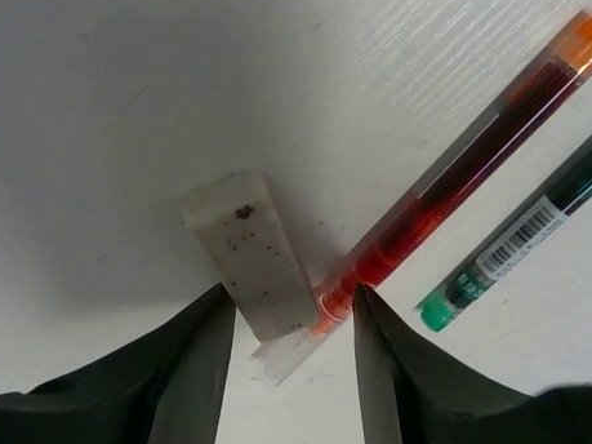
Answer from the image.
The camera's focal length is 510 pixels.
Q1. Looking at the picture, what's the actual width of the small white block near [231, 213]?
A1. 0.019 m

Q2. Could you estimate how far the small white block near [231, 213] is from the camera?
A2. 0.117 m

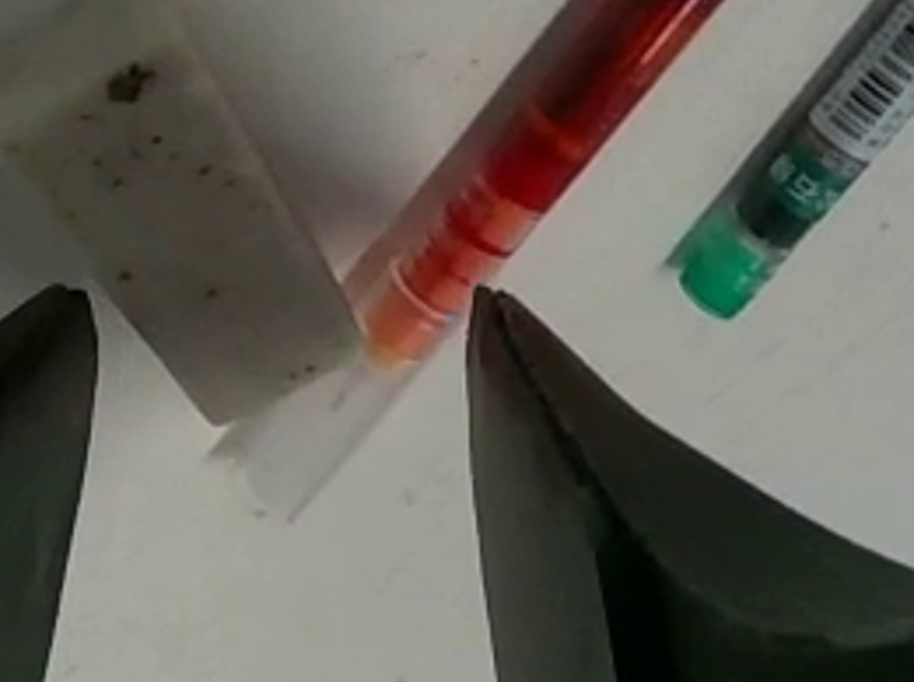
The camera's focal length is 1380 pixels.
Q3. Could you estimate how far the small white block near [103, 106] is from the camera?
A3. 0.123 m

